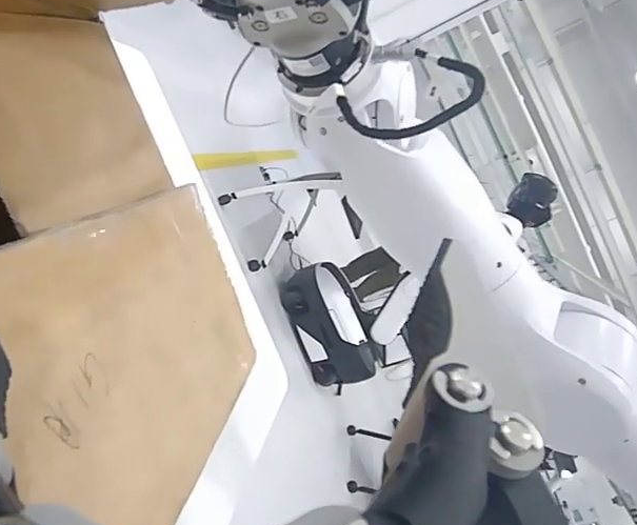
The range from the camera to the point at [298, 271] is 3.1 m.
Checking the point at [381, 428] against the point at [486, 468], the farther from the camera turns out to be the point at [381, 428].
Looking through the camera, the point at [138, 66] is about 0.7 m away.
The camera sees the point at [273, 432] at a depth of 2.4 m.
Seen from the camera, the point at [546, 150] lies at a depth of 6.6 m.
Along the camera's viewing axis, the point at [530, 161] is 6.6 m out.
